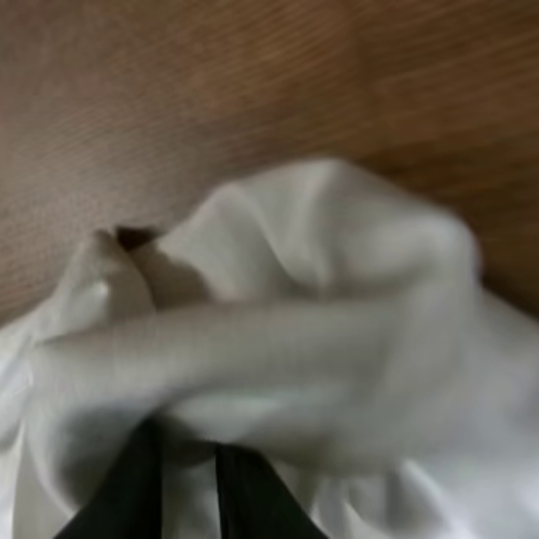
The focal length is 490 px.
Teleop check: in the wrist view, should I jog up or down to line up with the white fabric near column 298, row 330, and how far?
About 2 cm up.
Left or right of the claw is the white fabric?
My answer: right.
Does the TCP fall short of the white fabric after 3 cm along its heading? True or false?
false
